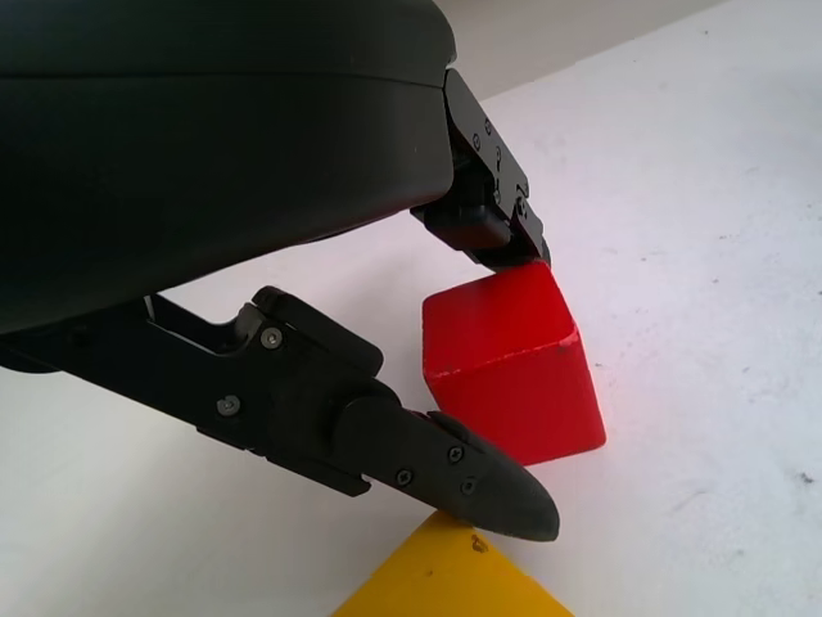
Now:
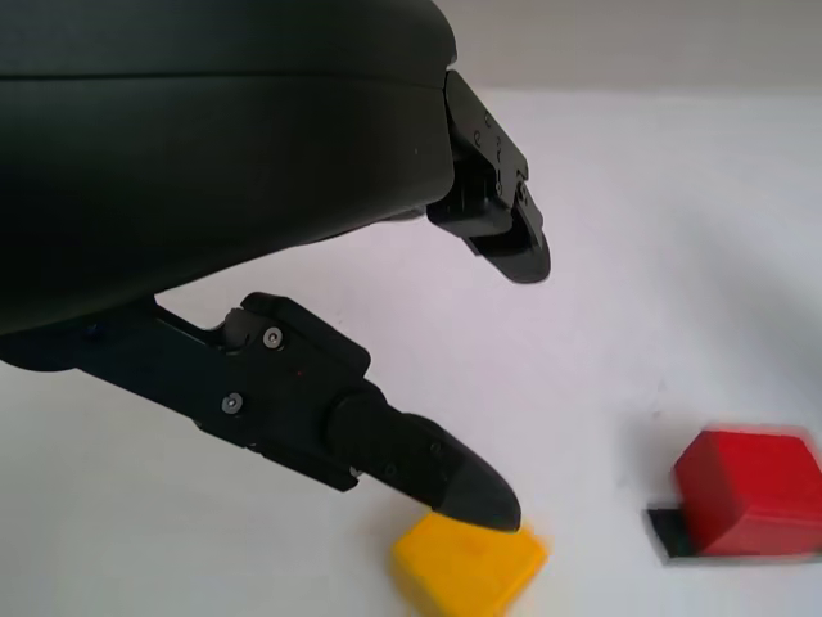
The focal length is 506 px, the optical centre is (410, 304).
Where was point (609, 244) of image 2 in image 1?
[668, 168]
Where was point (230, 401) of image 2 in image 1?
on the gripper
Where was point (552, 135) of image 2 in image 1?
[568, 93]
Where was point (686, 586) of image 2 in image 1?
out of view
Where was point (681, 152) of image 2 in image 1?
[746, 45]
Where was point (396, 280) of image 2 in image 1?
[381, 293]
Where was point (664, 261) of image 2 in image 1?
[761, 159]
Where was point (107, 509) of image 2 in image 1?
out of view
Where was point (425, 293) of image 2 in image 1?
[417, 297]
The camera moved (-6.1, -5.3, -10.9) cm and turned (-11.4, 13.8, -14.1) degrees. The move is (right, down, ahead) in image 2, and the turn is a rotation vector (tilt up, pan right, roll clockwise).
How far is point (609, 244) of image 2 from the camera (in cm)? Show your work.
Same point in image 1: (668, 168)
Lens distortion: small
With the camera's turn undone = (668, 168) rotated by (11.4, -13.8, 14.1) degrees = (576, 125)
Disparity in y = 125 - 244 = -119 px
Pixels from centre = 125 - 304 = -179 px
Depth = (focal length · move down - pixels from centre · move ahead) / disparity = (506 · (-5.3) - (-179) · (-10.9)) / (-119) = (-2681.8 - 1951.1) / (-119) = -4632.9 / (-119) = 38.9 cm
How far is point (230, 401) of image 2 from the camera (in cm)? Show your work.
Same point in image 1: it moves with the camera, so can't triangulate
Depth ≈ 8.3 cm
